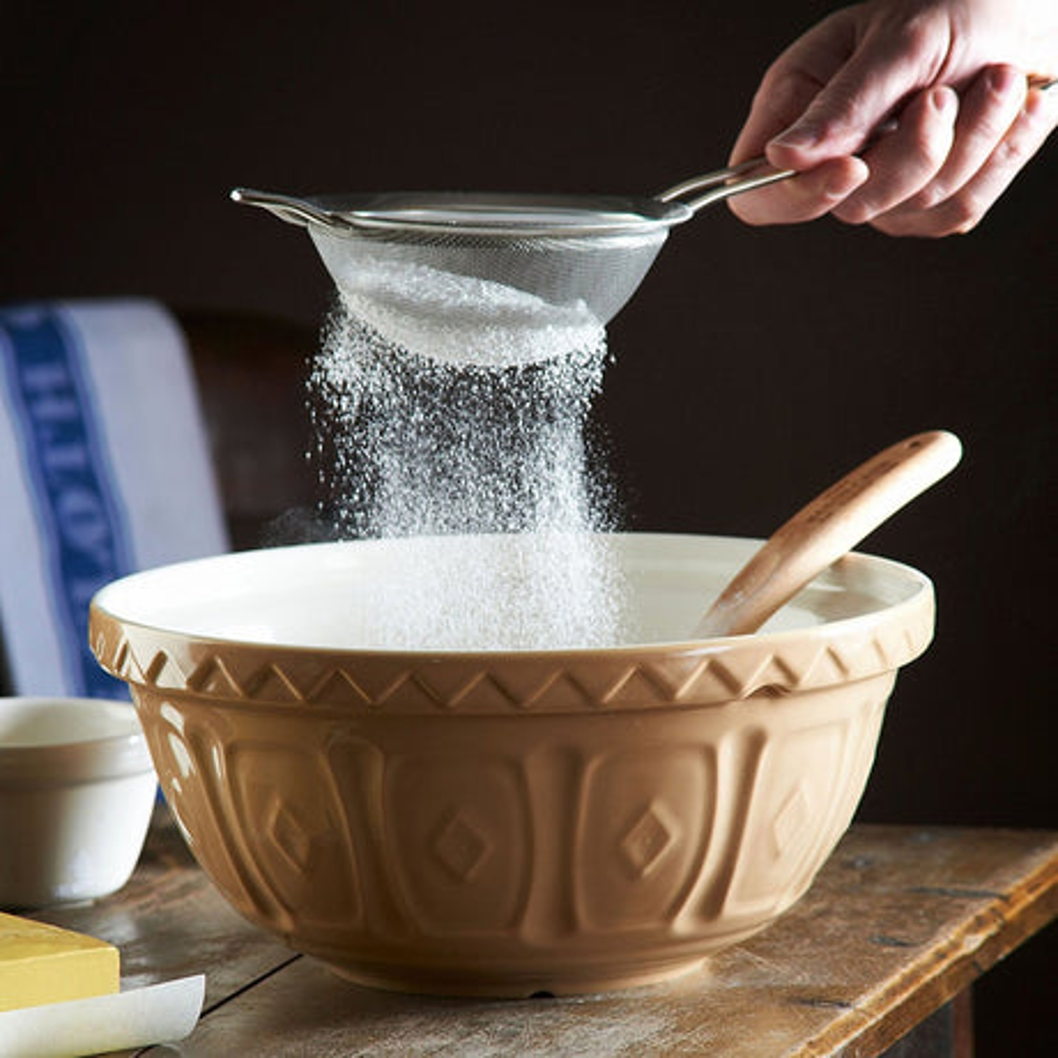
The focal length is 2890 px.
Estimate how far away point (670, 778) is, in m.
0.917
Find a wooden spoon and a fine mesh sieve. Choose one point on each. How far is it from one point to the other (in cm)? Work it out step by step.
Wooden spoon: pixel (829, 532), depth ≈ 100.0 cm
Fine mesh sieve: pixel (495, 261), depth ≈ 106.8 cm
Offset in the image plane ≈ 15.3 cm
Depth offset = 106.8 - 100.0 = 6.8 cm
Distance = sqrt(offset in the image plane^2 + depth offset^2) = sqrt(15.3^2 + 6.8^2) = 16.7 cm
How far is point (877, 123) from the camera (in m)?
1.116
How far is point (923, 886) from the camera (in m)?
1.078
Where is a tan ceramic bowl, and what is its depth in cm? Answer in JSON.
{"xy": [507, 762], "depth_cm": 90.6}
